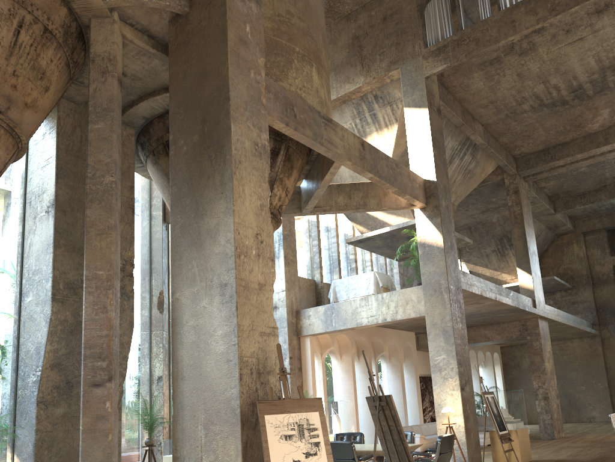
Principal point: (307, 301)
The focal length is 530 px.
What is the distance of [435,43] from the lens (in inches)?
480

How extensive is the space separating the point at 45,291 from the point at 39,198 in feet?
5.11

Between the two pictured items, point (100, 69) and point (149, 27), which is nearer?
point (100, 69)

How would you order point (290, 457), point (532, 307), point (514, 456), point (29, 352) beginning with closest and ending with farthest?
point (290, 457)
point (29, 352)
point (514, 456)
point (532, 307)

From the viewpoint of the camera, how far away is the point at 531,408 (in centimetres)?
2550

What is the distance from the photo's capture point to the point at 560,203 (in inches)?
873

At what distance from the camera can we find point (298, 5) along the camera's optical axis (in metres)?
9.14

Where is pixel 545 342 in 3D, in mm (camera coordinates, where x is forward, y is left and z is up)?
(17263, -7789, -1309)

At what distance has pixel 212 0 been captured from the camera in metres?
6.28

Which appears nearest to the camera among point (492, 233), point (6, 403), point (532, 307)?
point (532, 307)

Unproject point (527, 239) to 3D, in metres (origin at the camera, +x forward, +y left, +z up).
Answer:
(17.63, -7.35, 2.09)

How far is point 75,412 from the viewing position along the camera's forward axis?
784 cm

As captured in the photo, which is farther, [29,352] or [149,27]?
[29,352]

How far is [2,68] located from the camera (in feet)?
19.3

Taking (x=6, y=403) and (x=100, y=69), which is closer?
(x=100, y=69)

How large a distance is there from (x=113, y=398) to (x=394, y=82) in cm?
1089

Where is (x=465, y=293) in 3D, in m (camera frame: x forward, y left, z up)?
(12.44, -3.73, 0.22)

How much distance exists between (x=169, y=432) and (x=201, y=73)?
7.58 metres

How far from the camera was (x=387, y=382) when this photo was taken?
57641 millimetres

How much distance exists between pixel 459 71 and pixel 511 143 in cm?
487

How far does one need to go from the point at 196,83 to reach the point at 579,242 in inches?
925

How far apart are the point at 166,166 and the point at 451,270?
6333mm

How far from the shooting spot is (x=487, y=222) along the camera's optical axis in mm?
22906
